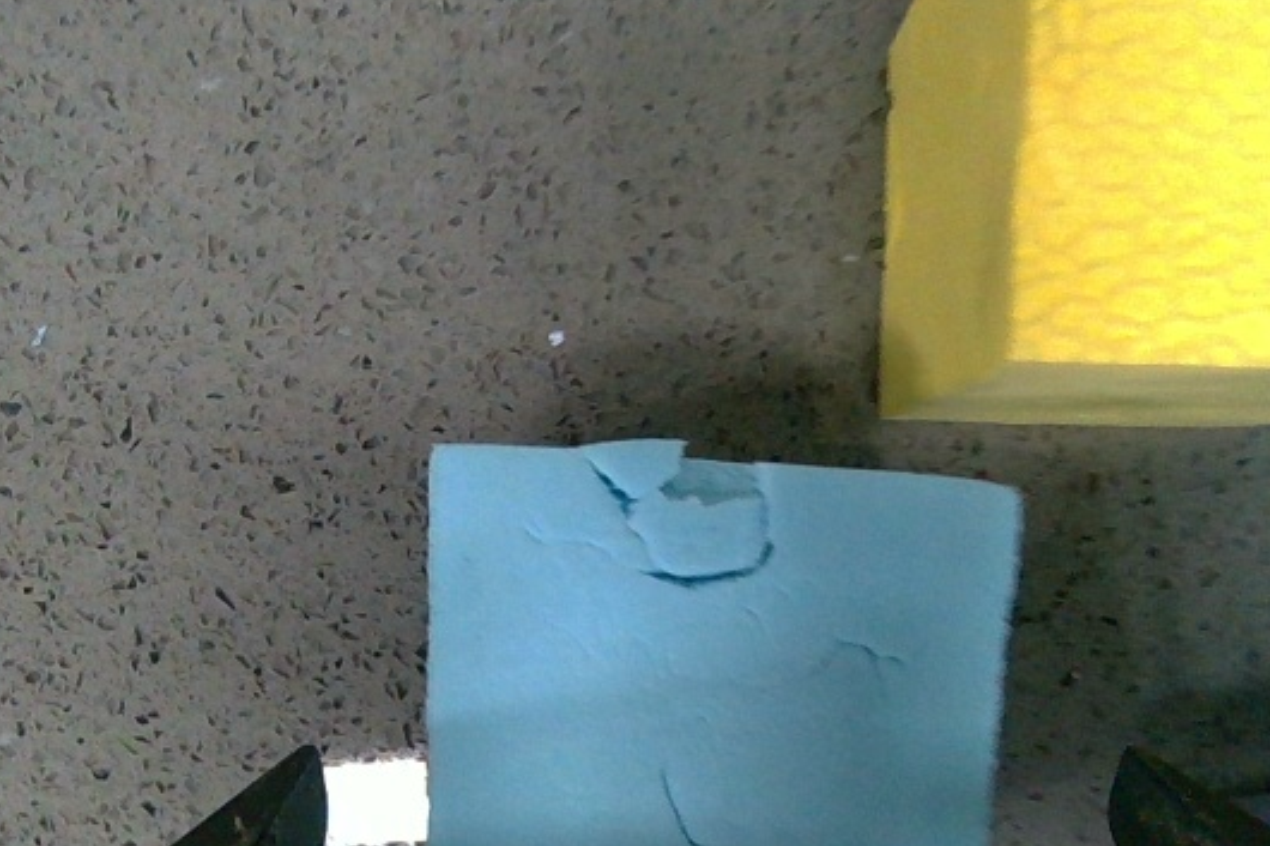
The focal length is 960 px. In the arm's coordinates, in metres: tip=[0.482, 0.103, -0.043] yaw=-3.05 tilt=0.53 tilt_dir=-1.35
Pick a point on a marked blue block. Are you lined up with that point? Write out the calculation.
Marked blue block: pixel (720, 677)
Spot straight below the gripper: (696, 772)
Error right in the image ~ 0.002 m
Error up in the image ~ 0.010 m
Image right, in the arm's axes = (cos(yaw), sin(yaw)) = (cos(-3.05), sin(-3.05)) = (-0.996, -0.091)
Image up, in the arm's axes = (-sin(yaw), cos(yaw)) = (0.091, -0.996)
Move = error right * image right + error up * image up = 0.002 * (-0.996, -0.091) + 0.010 * (0.091, -0.996) = (-0.001, -0.010) m
Goal = tip + move = (0.482, 0.103) + (-0.001, -0.010) = (0.481, 0.093) m
Distance to move = sqrt((-0.001)**2 + (-0.010)**2) = 0.010 m
Lined up (within 0.02 m)? 0.010 < 0.02, so yes
